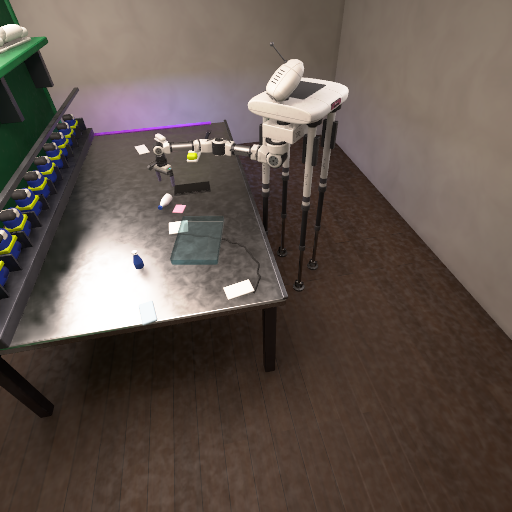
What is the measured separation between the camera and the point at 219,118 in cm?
445.1

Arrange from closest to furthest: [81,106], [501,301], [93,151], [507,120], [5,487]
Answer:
1. [5,487]
2. [507,120]
3. [501,301]
4. [93,151]
5. [81,106]

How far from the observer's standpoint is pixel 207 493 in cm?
169.1

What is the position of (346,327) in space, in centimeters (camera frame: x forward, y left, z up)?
(240.6, -67.1, -53.0)

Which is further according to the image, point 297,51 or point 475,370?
point 297,51

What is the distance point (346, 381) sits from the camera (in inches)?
82.96

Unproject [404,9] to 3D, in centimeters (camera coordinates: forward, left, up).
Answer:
(285.2, -130.5, 216.6)

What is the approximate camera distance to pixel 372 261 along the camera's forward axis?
290.2 cm

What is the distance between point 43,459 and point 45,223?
4.451 feet

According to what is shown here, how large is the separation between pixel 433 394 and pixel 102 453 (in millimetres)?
2006

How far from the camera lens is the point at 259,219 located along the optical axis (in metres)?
2.043

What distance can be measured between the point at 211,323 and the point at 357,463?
128.8cm

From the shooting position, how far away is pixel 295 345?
2308 mm

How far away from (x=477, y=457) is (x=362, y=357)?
2.542 feet

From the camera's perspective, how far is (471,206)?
246.1 cm

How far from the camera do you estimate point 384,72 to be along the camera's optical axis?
10.766 feet

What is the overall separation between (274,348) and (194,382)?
60.2 cm

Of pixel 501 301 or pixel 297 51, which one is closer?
pixel 501 301

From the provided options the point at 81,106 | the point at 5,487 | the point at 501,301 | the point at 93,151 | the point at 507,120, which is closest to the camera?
the point at 5,487

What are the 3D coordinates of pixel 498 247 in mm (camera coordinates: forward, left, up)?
(2283, -1706, 60)

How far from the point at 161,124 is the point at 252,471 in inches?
161.85

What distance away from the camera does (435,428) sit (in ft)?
6.197

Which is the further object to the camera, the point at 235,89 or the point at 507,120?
the point at 235,89
